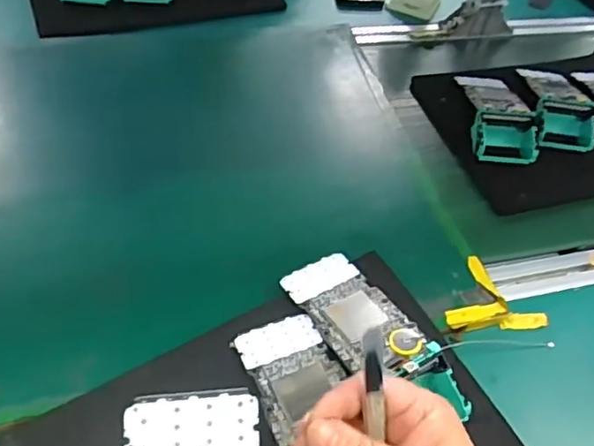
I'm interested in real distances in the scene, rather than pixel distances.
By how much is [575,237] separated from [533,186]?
77mm

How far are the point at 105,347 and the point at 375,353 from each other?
51.5 cm

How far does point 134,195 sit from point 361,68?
0.345m

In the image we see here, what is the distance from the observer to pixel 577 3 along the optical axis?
98.5cm

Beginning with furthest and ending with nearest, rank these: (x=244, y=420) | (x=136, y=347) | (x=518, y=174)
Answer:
(x=136, y=347)
(x=518, y=174)
(x=244, y=420)

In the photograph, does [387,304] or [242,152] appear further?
[242,152]

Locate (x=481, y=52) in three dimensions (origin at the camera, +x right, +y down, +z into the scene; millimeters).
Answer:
(299, -276, 891)

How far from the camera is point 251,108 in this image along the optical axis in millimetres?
779

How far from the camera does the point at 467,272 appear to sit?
21.39 inches

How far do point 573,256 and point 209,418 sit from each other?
18.07 inches

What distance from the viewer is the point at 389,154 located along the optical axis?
696 millimetres

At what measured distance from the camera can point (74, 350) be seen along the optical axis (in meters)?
0.689

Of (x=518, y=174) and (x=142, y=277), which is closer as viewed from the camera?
(x=518, y=174)

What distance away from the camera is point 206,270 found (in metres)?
0.747

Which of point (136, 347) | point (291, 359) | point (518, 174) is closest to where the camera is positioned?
point (291, 359)

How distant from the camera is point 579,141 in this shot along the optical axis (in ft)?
2.260

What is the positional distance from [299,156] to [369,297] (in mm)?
327

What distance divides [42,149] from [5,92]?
0.275 feet

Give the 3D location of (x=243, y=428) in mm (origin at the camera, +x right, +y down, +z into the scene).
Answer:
(-27, 106, 295)

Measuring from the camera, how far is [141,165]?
746mm

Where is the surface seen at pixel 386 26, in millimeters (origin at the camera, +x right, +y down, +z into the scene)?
(144, -316, 891)

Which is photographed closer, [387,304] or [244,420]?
[244,420]

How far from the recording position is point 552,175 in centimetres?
65.4
